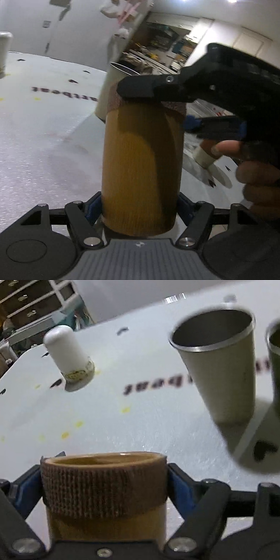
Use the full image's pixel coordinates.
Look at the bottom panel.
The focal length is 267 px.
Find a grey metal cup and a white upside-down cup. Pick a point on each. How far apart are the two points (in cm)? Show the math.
Grey metal cup: pixel (219, 366), depth ≈ 21.1 cm
White upside-down cup: pixel (67, 353), depth ≈ 48.3 cm
Gap across the image ≈ 17.8 cm
Depth gap = 48.3 - 21.1 = 27.2 cm
Straight-line distance = sqrt(gap across the image^2 + depth gap^2) = sqrt(17.8^2 + 27.2^2) = 32.5 cm
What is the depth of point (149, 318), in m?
0.599
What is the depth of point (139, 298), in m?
1.257
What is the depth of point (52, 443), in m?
0.391
